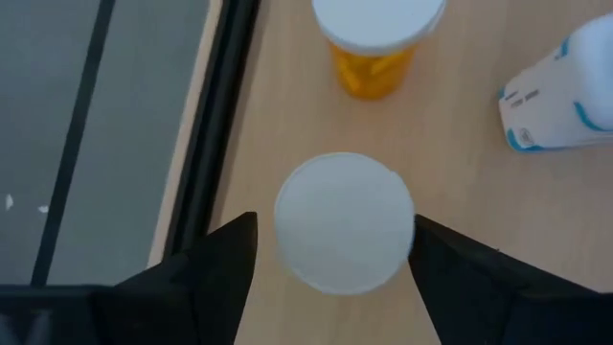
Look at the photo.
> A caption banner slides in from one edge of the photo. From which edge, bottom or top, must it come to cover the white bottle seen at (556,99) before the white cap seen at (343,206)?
top
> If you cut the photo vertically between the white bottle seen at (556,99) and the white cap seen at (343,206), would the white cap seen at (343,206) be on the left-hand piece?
yes
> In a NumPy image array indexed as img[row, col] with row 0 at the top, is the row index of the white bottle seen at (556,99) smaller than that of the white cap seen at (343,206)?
yes
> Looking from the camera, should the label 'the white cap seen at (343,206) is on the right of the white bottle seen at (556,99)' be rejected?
yes
